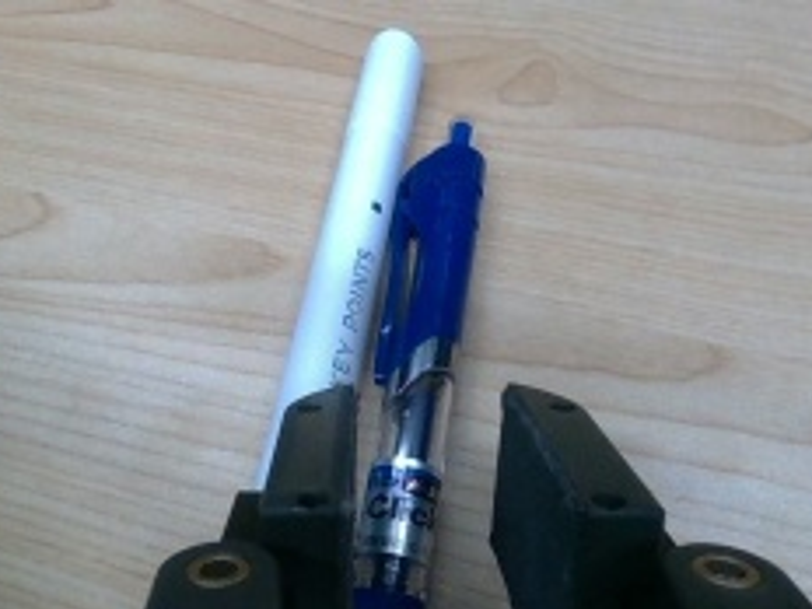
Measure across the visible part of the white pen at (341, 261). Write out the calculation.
Physical span ≈ 1.2 cm
Edge pixels: (315, 254), (379, 271)
Span in the image = √((379 - 315)² + (271 - 254)²) = 66 px
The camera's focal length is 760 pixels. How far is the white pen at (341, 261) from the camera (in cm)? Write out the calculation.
Depth = focal length × physical span / span in the image = 760 × 1.2 / 66 = 13.8 cm
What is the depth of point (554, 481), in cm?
7.9
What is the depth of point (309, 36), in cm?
17.6
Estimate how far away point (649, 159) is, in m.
0.153
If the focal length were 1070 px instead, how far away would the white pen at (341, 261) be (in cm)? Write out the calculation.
Depth = focal length × physical span / span in the image = 1070 × 1.2 / 66 = 19.5 cm
